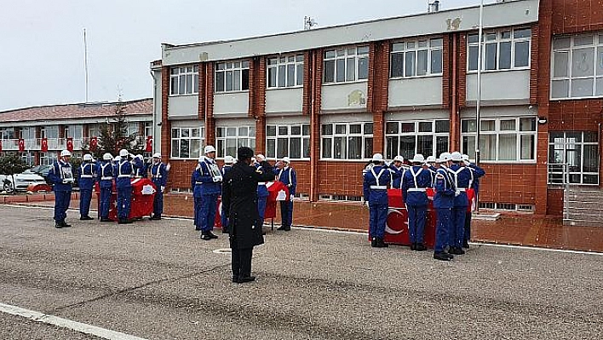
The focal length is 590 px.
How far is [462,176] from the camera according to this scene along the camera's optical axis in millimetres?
11281

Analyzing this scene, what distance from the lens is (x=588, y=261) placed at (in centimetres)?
1095

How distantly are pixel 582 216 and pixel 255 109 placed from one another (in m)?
14.9

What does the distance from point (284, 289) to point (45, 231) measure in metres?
8.89

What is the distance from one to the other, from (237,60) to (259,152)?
4616 millimetres

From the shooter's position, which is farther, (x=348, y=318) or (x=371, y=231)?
(x=371, y=231)

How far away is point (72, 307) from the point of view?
7.09 metres

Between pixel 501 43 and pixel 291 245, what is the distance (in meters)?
13.1

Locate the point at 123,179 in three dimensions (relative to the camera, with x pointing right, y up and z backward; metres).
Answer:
(-4.92, -0.26, -16.45)

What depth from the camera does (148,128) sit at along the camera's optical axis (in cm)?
4853

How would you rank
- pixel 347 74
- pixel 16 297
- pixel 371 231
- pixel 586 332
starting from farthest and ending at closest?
pixel 347 74
pixel 371 231
pixel 16 297
pixel 586 332

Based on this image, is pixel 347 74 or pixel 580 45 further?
pixel 347 74

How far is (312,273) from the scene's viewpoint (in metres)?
9.32

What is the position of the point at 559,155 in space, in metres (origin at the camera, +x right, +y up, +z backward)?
(9.35, 0.53, -21.55)

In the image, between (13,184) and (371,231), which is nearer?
(371,231)

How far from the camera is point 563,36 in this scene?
21.1 metres

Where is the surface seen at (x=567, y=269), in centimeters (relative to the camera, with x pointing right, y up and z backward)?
(447, -167, -998)

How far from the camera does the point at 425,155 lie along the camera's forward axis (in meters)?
23.2

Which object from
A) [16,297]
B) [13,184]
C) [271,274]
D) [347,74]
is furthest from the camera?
[13,184]

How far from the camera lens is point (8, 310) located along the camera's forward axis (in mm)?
6914

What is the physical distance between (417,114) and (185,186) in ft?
41.9

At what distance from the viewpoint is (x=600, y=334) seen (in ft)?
20.3

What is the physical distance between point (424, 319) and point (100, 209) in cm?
1252
